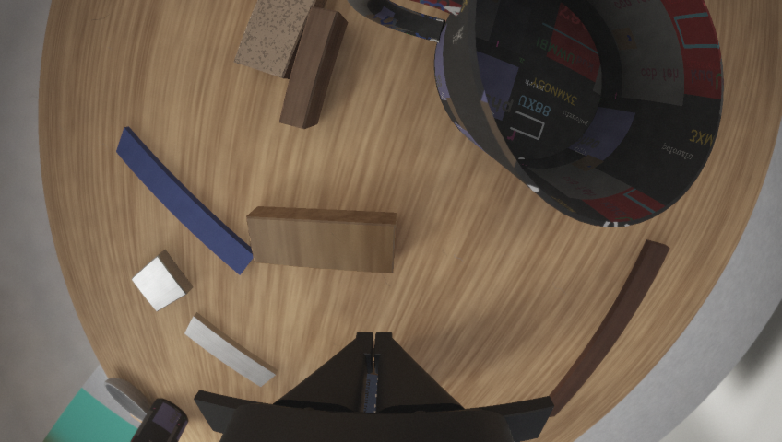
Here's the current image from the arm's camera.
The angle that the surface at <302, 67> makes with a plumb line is 90°.
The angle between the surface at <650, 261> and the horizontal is 0°.
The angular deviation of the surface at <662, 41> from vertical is 0°.
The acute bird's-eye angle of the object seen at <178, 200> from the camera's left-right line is 44°.
